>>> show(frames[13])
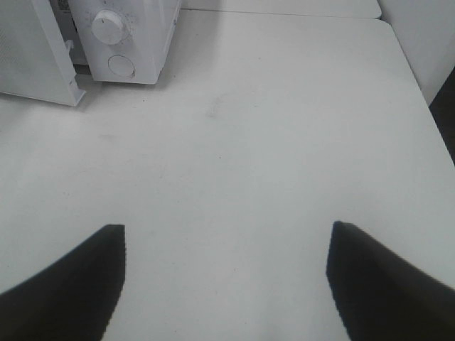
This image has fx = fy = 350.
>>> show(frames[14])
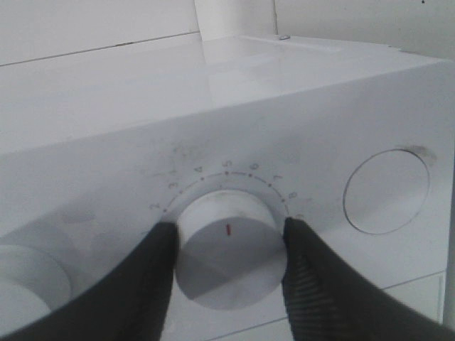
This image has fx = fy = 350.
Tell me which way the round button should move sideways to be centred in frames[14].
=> left
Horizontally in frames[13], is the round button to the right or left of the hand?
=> left
